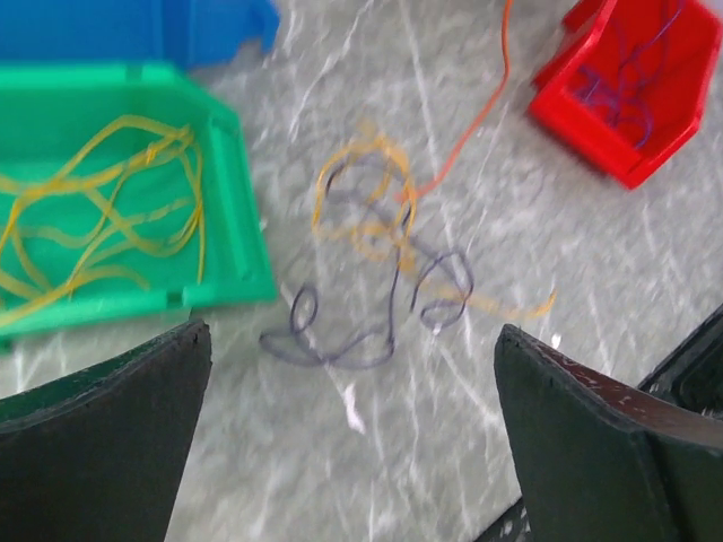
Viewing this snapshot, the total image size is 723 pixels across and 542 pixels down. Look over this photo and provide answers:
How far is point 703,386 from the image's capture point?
0.42 meters

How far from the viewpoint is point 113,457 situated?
9.4cm

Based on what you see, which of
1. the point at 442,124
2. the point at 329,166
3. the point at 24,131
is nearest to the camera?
the point at 24,131

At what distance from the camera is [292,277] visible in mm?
323

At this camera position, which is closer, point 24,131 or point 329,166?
point 24,131

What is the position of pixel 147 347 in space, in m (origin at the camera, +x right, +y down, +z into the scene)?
(-0.051, 0.018, 0.117)

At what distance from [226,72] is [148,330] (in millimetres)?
183

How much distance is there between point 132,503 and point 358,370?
0.749 ft

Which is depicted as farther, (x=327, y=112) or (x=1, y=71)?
(x=327, y=112)

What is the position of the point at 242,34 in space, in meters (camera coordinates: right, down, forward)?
(-0.076, -0.152, 0.315)

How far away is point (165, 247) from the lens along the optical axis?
29.8 centimetres

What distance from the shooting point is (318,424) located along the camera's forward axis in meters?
0.31

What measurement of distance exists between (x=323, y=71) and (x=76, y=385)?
0.33 meters

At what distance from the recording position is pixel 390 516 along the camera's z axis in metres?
0.31

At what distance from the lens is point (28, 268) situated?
10.61 inches

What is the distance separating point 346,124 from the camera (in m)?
0.36

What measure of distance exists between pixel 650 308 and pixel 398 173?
0.26 meters
